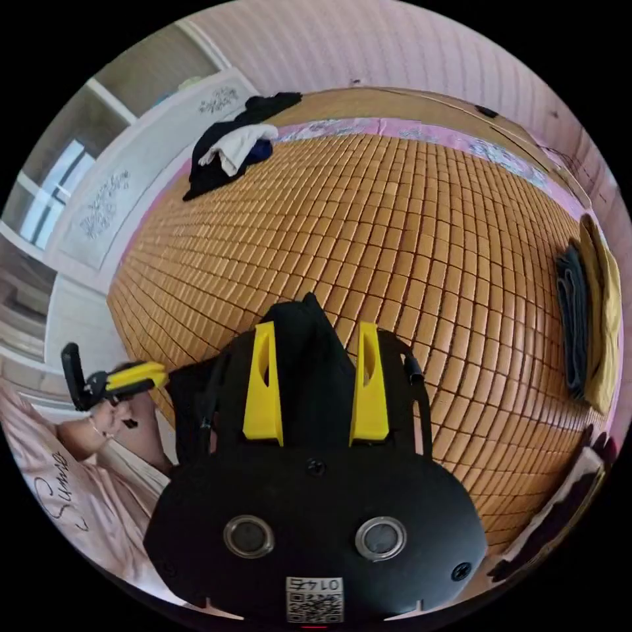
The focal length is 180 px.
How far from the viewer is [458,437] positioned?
155 mm

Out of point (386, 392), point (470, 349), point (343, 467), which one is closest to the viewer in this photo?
point (343, 467)

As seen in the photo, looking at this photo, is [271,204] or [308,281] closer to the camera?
[308,281]

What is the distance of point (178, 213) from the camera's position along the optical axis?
0.487 m

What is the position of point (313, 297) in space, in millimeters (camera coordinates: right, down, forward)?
(-5, -32, 248)

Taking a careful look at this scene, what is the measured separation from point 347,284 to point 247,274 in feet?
0.558

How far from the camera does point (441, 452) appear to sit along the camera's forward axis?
0.157 metres

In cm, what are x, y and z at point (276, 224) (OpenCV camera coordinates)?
(-7.5, -18.0, 31.2)

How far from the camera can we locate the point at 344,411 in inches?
7.97

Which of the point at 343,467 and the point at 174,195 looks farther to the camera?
the point at 174,195

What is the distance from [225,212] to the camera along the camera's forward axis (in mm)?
378

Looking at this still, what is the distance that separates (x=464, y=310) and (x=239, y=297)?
33.4 cm

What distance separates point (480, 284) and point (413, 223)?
136 millimetres

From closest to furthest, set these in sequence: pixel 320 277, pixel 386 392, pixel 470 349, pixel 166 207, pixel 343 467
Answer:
1. pixel 343 467
2. pixel 386 392
3. pixel 470 349
4. pixel 320 277
5. pixel 166 207

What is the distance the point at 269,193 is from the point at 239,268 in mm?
203

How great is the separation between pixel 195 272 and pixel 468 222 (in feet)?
1.752

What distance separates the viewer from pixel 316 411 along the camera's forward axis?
210mm

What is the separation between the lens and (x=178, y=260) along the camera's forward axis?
0.385 metres

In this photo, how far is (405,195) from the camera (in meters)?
0.257

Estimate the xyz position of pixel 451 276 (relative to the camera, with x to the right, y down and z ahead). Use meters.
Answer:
(0.182, -0.061, 0.206)

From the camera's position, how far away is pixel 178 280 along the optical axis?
0.355 metres

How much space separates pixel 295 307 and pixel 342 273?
0.080m

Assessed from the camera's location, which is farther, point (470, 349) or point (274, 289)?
point (274, 289)
